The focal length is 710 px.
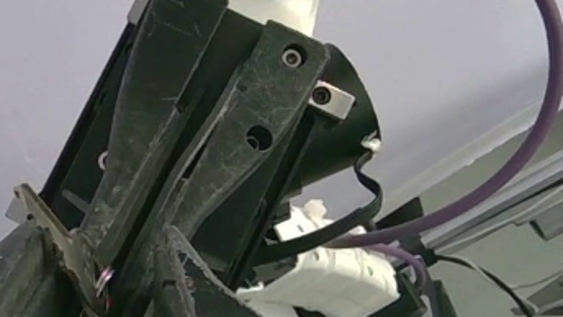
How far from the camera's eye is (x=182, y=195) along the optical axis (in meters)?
0.187

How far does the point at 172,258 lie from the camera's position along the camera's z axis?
11.9 cm

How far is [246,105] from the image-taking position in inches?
8.20

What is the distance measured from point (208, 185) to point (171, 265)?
0.076 m

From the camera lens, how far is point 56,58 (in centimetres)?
68.3

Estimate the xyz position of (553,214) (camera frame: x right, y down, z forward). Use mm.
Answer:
(273, 58, 806)

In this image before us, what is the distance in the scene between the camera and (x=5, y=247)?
0.389 feet

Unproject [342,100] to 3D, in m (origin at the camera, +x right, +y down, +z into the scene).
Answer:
(0.019, -0.020, 0.248)

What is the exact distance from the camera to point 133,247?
0.585ft

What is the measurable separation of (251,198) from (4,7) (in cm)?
52.7

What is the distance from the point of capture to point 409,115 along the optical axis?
2.744 feet

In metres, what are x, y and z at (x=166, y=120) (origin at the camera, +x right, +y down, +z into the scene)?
(-0.032, -0.011, 0.195)

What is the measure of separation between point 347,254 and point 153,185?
0.319 m

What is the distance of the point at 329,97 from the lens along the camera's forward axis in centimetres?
24.4

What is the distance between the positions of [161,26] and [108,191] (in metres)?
0.063

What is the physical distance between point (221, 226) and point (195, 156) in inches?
1.11

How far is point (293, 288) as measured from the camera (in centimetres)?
47.1

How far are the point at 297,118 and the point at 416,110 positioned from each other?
2.079 ft
